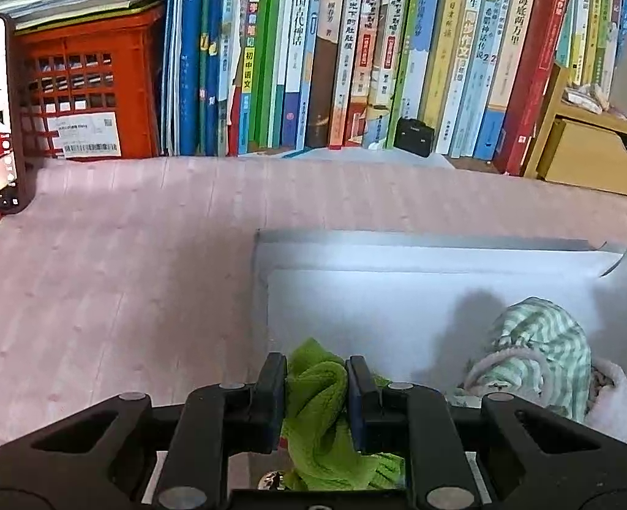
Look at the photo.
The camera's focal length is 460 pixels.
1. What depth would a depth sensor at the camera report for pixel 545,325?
20.9 centimeters.
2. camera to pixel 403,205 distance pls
It's 37.6 centimeters away.
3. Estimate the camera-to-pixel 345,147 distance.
45.5 centimeters, roughly.
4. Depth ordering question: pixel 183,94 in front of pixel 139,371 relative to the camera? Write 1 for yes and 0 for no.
0
